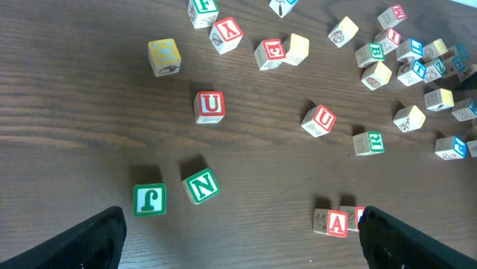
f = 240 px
**Question:** Which image half, left or right, should the arm drop a lid in so it shares a side with the red-edged block at (337, 228)?
**Answer:** Right.

**Question:** Of the green block at (201, 185) or the red-edged block at (337, 228), which would a left-moving sweep hit last?
**Answer:** The green block.

**Question:** Viewing this photo on a small screen that starts at the top and scrolls down, which of the red-edged block at (337, 228) or the green block at (201, 185) comes into view last?
**Answer:** The red-edged block.

